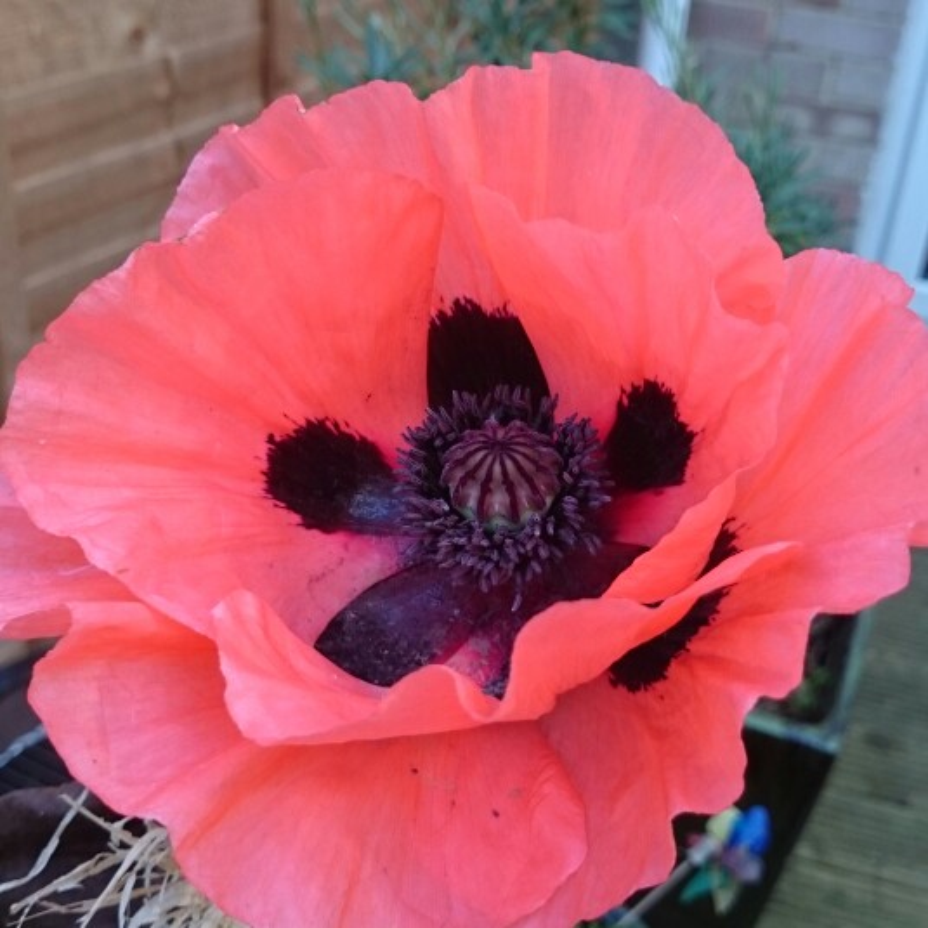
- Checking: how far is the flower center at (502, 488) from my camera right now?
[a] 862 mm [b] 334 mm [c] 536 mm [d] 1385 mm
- [b] 334 mm
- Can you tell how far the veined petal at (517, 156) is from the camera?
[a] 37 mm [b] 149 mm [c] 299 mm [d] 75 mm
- [c] 299 mm
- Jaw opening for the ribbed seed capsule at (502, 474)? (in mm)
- 20 mm
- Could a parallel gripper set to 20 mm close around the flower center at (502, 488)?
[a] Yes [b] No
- [b] No
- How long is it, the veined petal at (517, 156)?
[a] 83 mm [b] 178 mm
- [a] 83 mm
